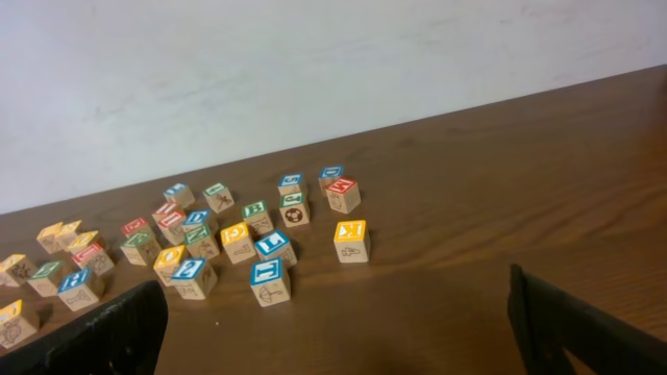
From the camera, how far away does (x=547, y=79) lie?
58.1cm

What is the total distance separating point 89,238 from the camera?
45.3cm

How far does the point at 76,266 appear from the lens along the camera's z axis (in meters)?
0.457

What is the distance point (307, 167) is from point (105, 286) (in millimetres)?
315

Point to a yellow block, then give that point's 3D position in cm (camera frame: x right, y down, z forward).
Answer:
[350,235], at (2.0, 4.9, 33.1)

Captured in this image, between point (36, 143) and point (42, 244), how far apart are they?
0.235m

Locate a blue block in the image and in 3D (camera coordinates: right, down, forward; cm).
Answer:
(267, 277), at (-5.7, 8.4, 30.8)

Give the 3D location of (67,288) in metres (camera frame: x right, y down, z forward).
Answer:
(-0.288, 0.112, 0.367)

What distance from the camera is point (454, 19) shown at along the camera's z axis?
1.738 ft

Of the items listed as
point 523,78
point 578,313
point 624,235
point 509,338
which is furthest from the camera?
point 523,78

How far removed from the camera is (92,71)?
0.553m

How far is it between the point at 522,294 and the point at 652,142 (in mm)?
456

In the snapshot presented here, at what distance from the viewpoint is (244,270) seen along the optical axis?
371 mm

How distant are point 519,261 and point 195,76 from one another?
1.756ft

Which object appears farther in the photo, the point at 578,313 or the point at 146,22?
the point at 146,22

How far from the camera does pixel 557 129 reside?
1.538 feet

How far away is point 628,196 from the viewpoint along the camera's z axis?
32.9cm

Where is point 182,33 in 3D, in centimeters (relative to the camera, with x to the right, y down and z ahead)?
(-23.2, -24.0, 52.8)

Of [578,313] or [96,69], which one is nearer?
[578,313]
